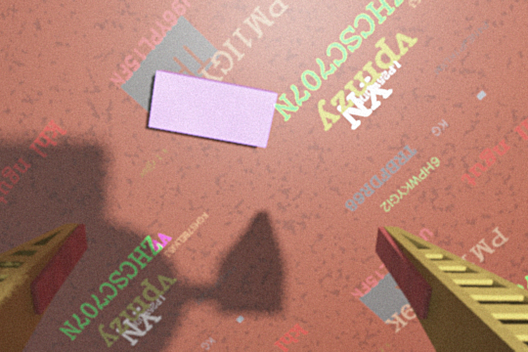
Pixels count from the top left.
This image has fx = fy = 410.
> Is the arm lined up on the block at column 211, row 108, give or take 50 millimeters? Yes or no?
yes
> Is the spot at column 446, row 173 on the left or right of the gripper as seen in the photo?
Pretty sure it's right.
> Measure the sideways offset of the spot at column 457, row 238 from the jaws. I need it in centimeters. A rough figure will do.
I'd say 16 centimeters right.
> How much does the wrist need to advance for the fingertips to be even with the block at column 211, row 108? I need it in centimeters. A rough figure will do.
Roughly 12 centimeters ahead of the tips.
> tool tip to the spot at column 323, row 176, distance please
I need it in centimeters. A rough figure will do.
I estimate 15 centimeters.
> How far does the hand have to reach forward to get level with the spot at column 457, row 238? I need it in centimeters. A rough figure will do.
The spot at column 457, row 238 is 14 centimeters ahead.
